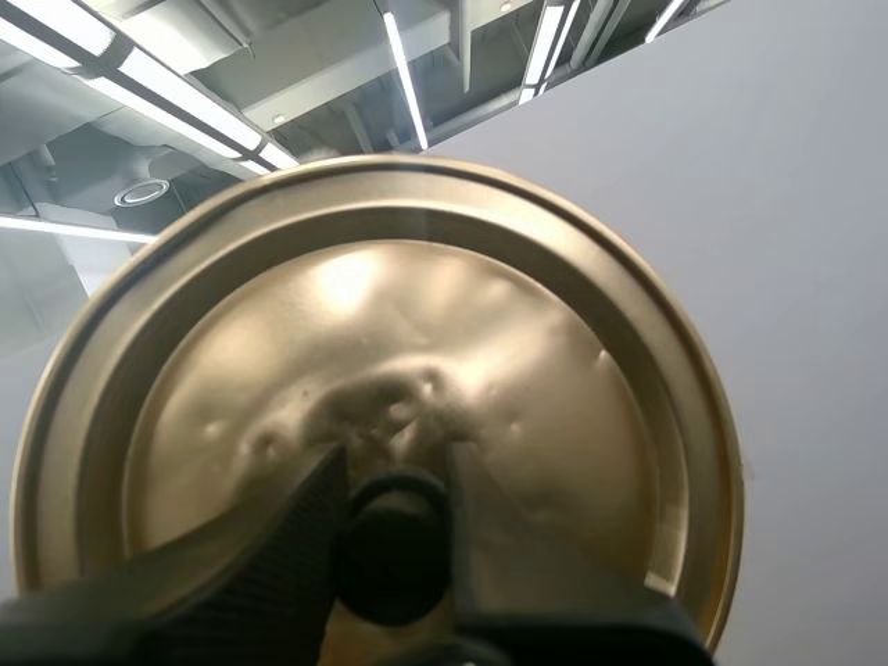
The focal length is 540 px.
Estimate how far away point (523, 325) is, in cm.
14.4
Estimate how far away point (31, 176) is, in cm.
219.3
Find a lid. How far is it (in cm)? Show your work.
Pixel: (403, 308)
Endpoints: (54, 359), (729, 416)
Size in pixels = sqrt((729 - 54)^2 + (416 - 359)^2) = 677 px
True size ≈ 17.0 cm
Distance = focal length * true size / size in pixels = 540 * 17.0 / 677 = 13.6 cm
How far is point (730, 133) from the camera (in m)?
0.484
